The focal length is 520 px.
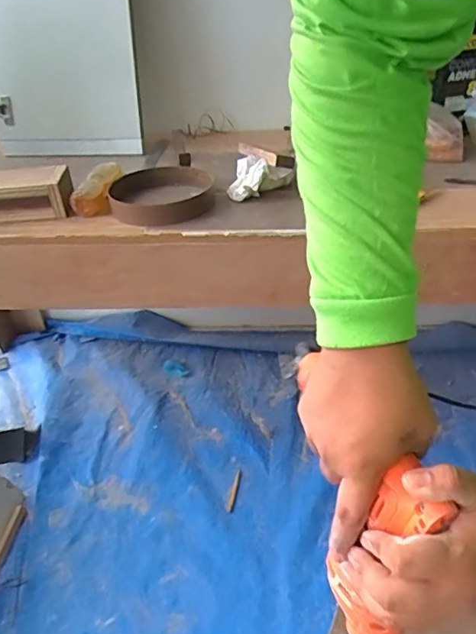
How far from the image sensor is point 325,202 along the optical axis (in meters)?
0.362

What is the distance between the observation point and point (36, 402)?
1.499 m

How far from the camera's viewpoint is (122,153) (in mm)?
1226

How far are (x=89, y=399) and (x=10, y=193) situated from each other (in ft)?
2.352

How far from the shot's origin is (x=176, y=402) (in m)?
1.436

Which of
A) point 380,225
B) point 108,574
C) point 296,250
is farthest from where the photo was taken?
point 108,574

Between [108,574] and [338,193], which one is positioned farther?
[108,574]

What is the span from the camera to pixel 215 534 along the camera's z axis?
109.9 centimetres

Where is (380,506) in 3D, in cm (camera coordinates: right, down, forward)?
(10.1, 13.5, 37.0)

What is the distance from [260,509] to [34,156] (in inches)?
38.81

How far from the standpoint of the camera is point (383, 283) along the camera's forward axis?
35.4 centimetres

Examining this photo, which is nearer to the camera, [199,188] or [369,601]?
[369,601]

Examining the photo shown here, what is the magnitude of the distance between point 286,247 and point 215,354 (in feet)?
2.551

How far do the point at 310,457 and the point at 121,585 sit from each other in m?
0.495

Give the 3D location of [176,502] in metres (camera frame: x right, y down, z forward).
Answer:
(-0.138, 0.416, 1.173)

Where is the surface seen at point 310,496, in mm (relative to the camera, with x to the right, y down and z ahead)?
(160, 394, 1146)

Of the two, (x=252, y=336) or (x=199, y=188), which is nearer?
(x=199, y=188)

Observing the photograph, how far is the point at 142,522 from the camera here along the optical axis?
3.744 ft

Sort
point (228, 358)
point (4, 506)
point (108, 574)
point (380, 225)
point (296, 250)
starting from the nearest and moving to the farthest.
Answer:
1. point (380, 225)
2. point (296, 250)
3. point (108, 574)
4. point (4, 506)
5. point (228, 358)

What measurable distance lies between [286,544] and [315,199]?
879mm

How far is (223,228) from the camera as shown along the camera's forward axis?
0.860 m

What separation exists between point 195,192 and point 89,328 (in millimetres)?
848

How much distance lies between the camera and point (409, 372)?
0.362 m
